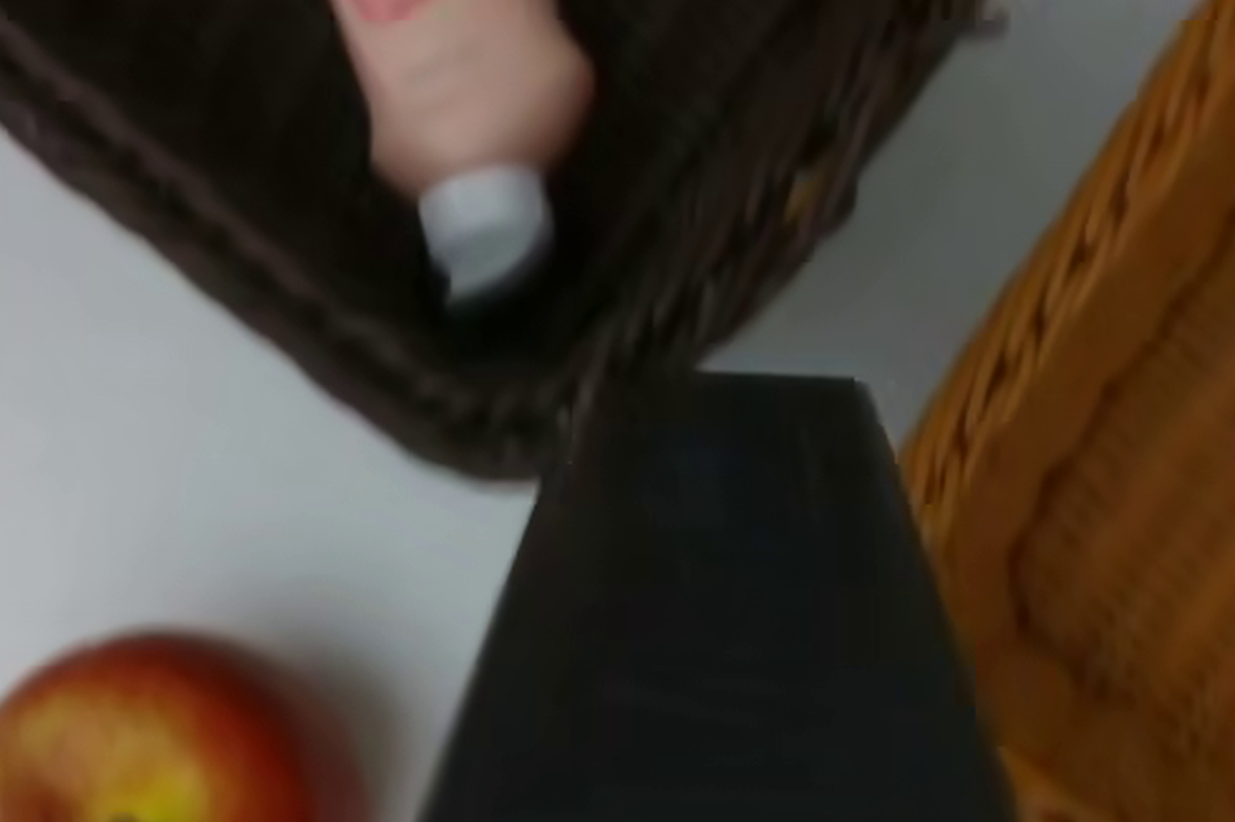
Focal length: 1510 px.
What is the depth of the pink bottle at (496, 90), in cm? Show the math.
Physical size ~ 4.7 cm
Endpoints: (375, 124), (589, 66)
Size in the image = sqrt((589 - 375)**2 + (124 - 66)**2) = 222 px
Depth = focal length * physical size / size in the image = 1510 * 4.7 / 222 = 32.0 cm
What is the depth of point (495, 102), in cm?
31.9
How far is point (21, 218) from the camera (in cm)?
37.2
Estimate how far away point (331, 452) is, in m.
0.364
